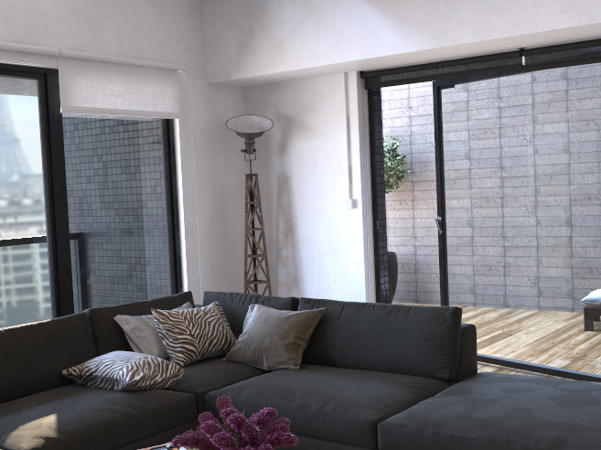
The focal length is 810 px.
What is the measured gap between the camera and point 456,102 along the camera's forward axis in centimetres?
587

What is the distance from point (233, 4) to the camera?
5.48 metres

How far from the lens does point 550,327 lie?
534 cm

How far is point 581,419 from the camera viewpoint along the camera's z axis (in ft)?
10.00

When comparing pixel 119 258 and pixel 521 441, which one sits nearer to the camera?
pixel 521 441

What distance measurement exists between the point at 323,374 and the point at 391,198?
205 inches

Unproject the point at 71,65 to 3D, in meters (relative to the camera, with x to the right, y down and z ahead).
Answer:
(-1.34, -0.93, 4.75)

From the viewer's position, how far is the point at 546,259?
5.33 metres

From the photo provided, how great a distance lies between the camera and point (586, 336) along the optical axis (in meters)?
5.12

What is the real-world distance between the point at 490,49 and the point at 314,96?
1335 millimetres

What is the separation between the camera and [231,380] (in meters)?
4.07

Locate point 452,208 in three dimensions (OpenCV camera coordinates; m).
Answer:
(1.12, -0.12, 5.97)

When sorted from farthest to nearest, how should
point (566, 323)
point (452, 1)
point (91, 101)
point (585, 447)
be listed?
point (566, 323)
point (91, 101)
point (452, 1)
point (585, 447)

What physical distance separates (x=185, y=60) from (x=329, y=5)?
43.7 inches

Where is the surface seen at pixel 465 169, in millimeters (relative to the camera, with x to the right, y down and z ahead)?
(1186, -398, 5848)

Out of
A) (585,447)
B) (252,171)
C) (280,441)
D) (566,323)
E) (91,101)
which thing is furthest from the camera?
(252,171)

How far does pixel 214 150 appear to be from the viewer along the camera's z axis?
226 inches

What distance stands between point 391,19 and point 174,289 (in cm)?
227

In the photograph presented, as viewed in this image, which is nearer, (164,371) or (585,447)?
(585,447)

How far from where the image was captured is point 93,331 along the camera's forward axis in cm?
430

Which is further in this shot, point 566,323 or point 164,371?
point 566,323

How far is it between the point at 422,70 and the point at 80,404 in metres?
2.97

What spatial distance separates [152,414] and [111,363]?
417 millimetres
